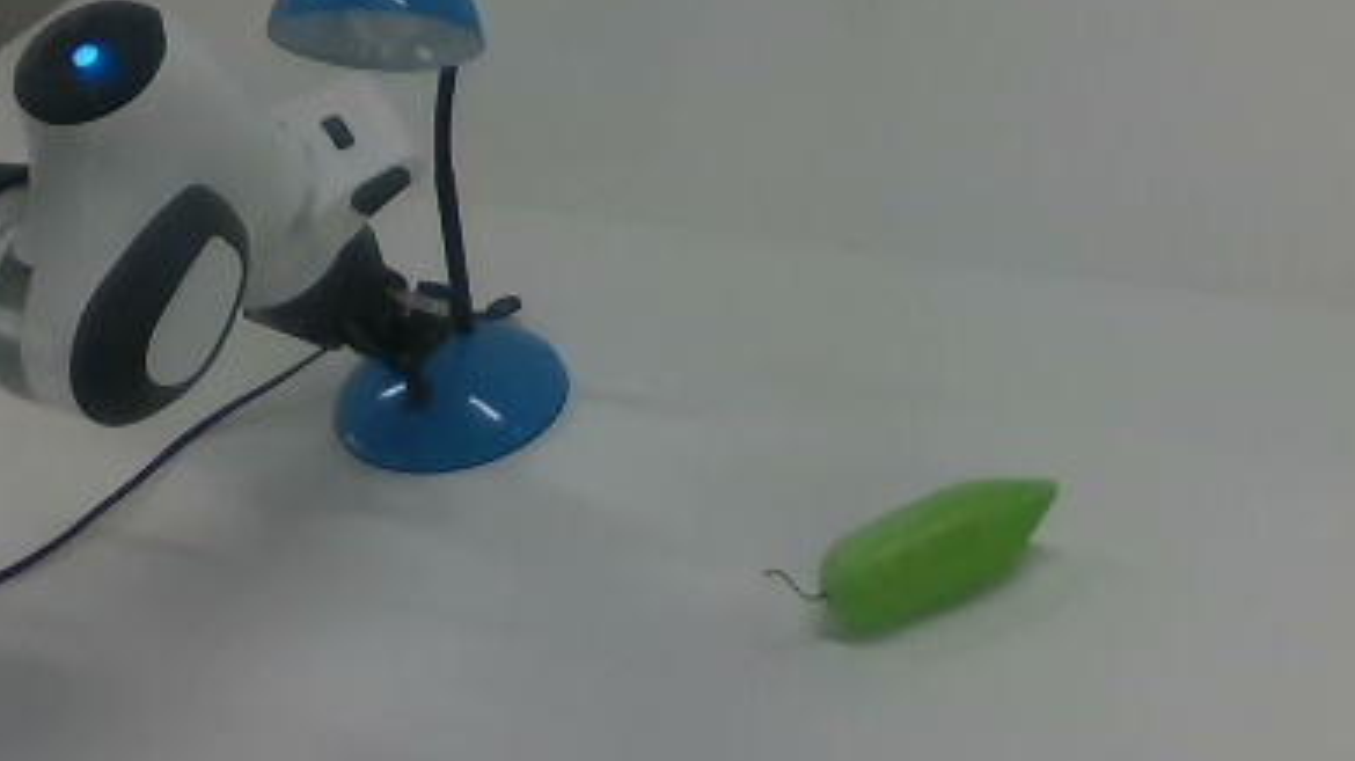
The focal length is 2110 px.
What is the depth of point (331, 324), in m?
1.078
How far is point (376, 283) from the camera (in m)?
1.087
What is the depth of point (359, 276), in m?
1.071
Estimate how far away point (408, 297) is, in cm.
111.0
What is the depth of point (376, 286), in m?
1.087
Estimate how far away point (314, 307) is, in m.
1.059
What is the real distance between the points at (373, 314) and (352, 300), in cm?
3.9
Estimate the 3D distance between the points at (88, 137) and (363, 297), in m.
0.224
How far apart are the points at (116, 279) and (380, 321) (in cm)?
24.0
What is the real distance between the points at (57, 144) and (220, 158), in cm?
7.5
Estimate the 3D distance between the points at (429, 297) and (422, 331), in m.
0.020
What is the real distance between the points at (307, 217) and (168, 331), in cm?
11.5
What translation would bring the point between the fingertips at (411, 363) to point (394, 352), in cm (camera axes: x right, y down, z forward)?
-0.5, -0.7, -5.1
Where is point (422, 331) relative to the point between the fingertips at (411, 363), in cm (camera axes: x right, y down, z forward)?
1.4, -1.9, -9.3
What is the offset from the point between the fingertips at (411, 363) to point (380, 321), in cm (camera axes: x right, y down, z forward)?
-0.8, -2.4, -9.4
